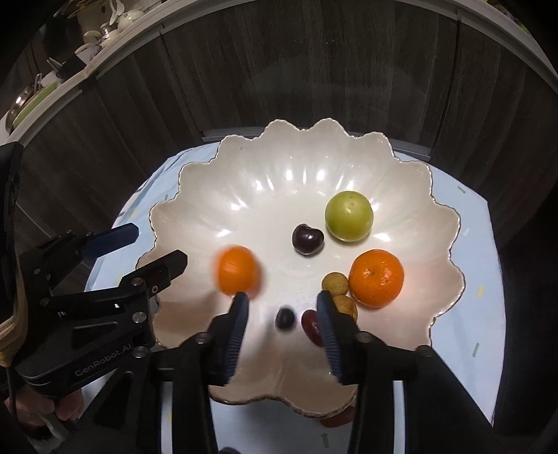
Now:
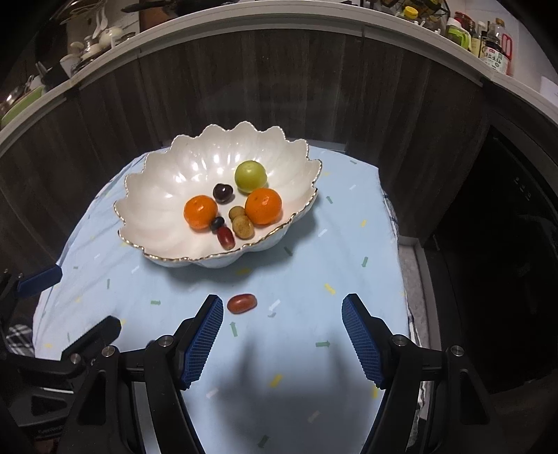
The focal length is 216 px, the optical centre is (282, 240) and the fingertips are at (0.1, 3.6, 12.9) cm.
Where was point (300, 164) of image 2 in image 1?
[421, 203]
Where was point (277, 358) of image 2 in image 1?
out of view
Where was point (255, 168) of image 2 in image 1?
[361, 208]
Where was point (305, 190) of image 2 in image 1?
[435, 256]
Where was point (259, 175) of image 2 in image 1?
[365, 219]
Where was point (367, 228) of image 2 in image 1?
[483, 302]
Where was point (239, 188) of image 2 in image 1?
[332, 233]
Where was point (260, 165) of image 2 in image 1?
[365, 200]
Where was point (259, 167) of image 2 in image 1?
[365, 205]
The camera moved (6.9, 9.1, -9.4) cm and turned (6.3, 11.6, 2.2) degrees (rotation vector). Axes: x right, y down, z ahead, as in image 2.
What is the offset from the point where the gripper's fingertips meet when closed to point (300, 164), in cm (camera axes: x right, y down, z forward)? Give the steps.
Same point in image 1: (421, 203)
Lens distortion: too large to triangulate
Depth by eye ~ 29.7 cm
Right of the camera ~ 2.7 cm
Down from the camera ~ -11.0 cm
Offset = (right, down, depth) - fingertips = (2.7, -11.0, 29.7) - (0.1, 3.6, 12.9) = (2.6, -14.6, 16.8) cm
Between the fingers? no
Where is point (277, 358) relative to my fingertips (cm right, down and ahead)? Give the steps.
Same point in image 1: out of view, so can't triangulate
Depth by eye ~ 18.2 cm
Right of the camera ~ -0.4 cm
Down from the camera ~ 11.1 cm
Offset = (right, down, depth) - fingertips = (-0.4, 11.1, 18.2) - (0.1, 3.6, 12.9) = (-0.5, 7.5, 5.3) cm
Between the fingers? no
